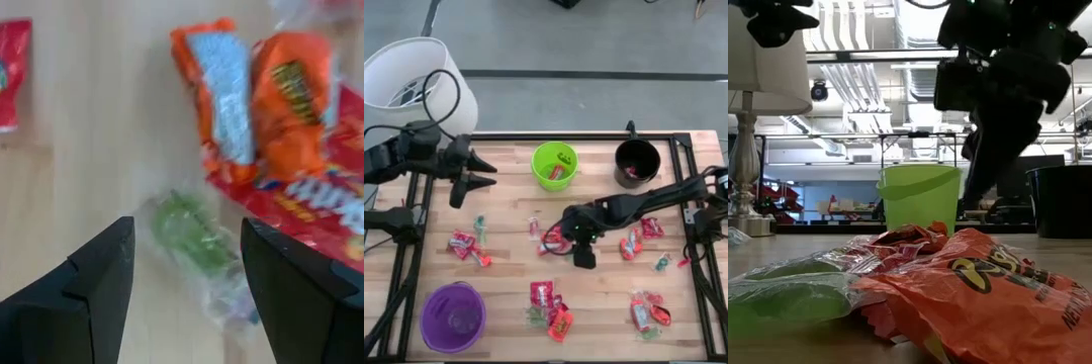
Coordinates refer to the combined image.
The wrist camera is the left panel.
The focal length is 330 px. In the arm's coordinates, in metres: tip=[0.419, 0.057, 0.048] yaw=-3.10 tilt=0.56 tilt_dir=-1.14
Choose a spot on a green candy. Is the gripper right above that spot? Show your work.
Green candy: at (191, 235)
Spot straight below the gripper: (209, 234)
Gap right in the picture ≈ -0.008 m
Gap up in the picture ≈ -0.001 m
Picture right, in the arm's axes = (cos(yaw), sin(yaw)) = (cos(-3.10), sin(-3.10)) = (-0.999, -0.042)
Picture up, in the arm's axes = (-sin(yaw), cos(yaw)) = (0.042, -0.999)
Move = gap right · picture right + gap up · picture up = -0.008 · (-0.999, -0.042) + (-0.001) · (0.042, -0.999) = (0.008, 0.001) m
New position = tip + move = (0.419, 0.057) + (0.008, 0.001) = (0.427, 0.058) m
Length of the move = √(0.008² + 0.001²) = 0.008 m
Lined up (within 0.02 m)? 0.008 < 0.02, so yes
